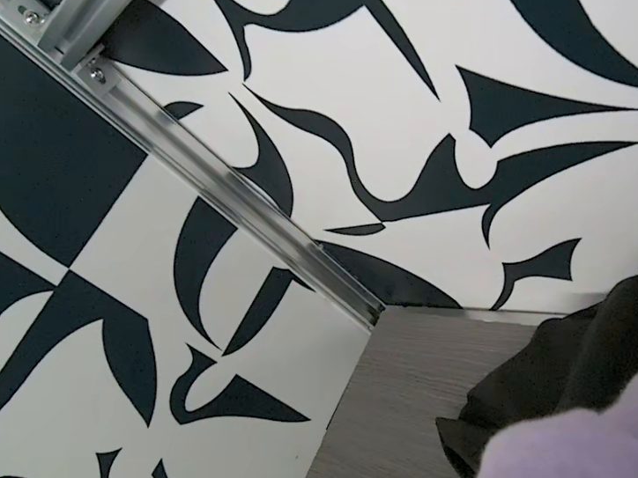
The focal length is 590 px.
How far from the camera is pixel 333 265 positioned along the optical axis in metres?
0.719

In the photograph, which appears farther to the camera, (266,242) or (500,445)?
(266,242)

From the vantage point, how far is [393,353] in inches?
25.42

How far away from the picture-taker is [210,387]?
664 mm

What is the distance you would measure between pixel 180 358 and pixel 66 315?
0.113 m

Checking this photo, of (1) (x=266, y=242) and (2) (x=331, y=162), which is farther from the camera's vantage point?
(1) (x=266, y=242)

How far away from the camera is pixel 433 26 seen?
348mm

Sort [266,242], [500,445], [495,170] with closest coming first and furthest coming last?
[500,445], [495,170], [266,242]

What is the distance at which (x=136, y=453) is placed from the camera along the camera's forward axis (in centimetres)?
62.2

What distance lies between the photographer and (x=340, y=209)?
60.4 cm

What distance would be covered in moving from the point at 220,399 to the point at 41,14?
1.234 ft

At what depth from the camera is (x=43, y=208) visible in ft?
1.951

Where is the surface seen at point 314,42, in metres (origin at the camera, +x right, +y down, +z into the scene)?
(0.001, -0.123, 0.418)

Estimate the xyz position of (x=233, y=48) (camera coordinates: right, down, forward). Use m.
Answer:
(-0.058, -0.132, 0.477)

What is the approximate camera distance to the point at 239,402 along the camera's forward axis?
0.678m

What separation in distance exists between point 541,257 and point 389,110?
0.174 meters

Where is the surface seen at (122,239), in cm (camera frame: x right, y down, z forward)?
(-18.4, 0.4, 62.8)

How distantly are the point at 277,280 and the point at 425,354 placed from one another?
201 millimetres

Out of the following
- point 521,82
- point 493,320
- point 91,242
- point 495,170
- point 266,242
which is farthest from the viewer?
point 266,242

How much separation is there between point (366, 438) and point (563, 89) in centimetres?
39.3

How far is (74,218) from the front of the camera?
1.991ft

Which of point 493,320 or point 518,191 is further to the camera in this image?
point 493,320

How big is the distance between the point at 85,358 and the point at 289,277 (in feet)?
0.737
